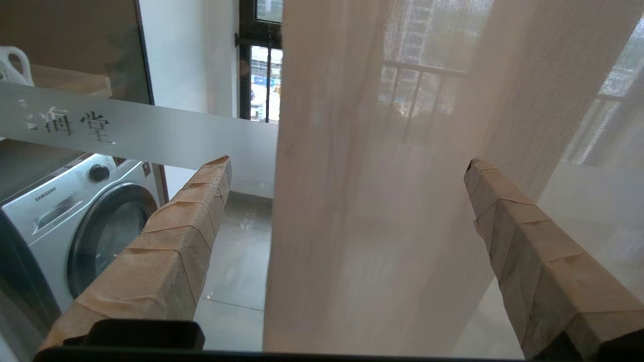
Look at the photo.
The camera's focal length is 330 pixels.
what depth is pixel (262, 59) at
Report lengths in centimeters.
I'd estimate 185.6 cm.

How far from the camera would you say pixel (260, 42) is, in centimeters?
Looks like 181.4 cm.

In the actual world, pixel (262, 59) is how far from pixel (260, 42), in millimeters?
86 mm or so.

